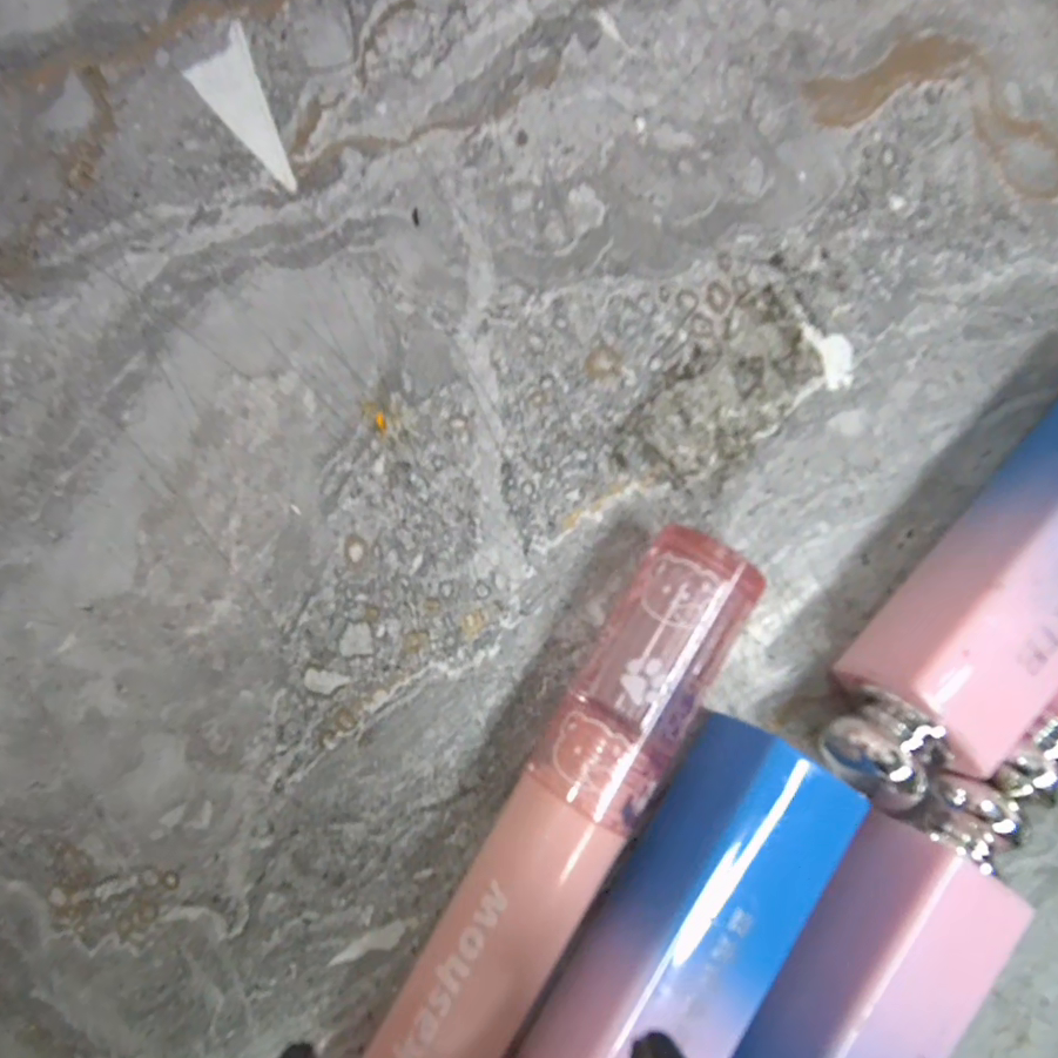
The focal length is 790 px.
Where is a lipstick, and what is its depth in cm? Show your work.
Position in the image: (611, 741)
Opposite edges: (475, 860), (581, 919)
Size in the image = sqrt((581 - 475)**2 + (919 - 860)**2) = 121 px
Real size ~ 1.6 cm
Depth = focal length * real size / size in the image = 790 * 1.6 / 121 = 10.4 cm
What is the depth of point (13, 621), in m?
0.103
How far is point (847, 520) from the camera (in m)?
0.127
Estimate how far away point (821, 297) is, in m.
0.122
